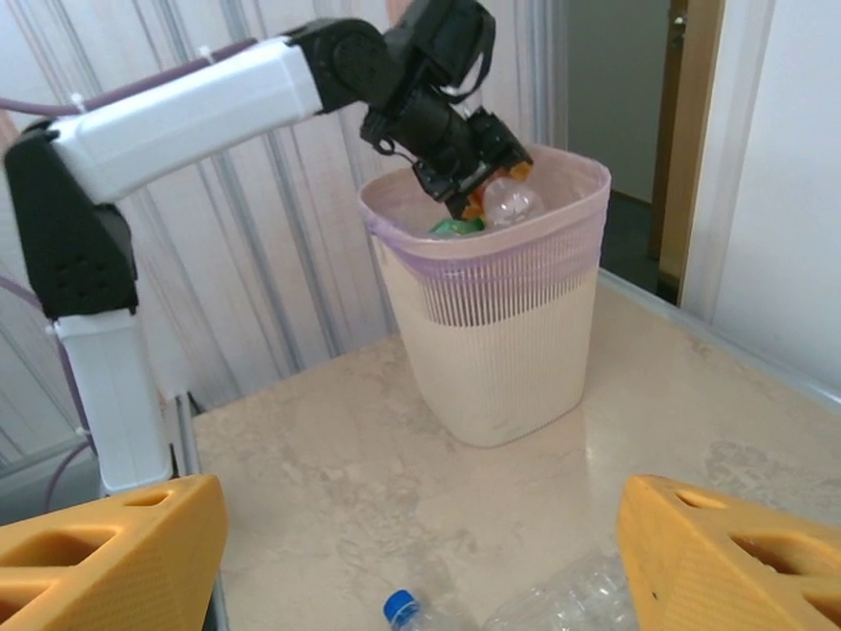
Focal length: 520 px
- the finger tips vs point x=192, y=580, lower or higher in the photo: higher
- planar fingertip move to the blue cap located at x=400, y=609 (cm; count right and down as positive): (-1.9, 37.6)
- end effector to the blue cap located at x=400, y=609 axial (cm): 22.5
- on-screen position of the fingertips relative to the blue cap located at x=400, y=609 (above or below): above
